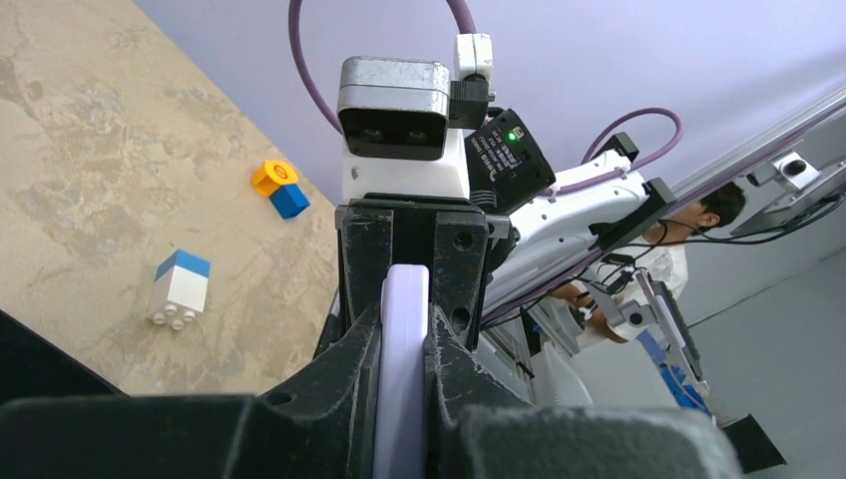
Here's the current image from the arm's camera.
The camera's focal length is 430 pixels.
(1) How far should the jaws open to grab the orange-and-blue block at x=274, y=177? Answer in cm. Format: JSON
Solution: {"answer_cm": 5.0}
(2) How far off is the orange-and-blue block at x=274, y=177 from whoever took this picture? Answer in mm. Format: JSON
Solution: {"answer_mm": 582}
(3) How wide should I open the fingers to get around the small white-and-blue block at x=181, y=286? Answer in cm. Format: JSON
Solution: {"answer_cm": 4.6}
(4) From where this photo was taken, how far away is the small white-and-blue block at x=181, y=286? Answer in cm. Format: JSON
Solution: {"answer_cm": 36.2}
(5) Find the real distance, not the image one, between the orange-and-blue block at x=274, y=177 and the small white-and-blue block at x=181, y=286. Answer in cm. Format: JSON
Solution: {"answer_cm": 25.4}
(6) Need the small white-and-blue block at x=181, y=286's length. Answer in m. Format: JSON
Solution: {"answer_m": 0.065}
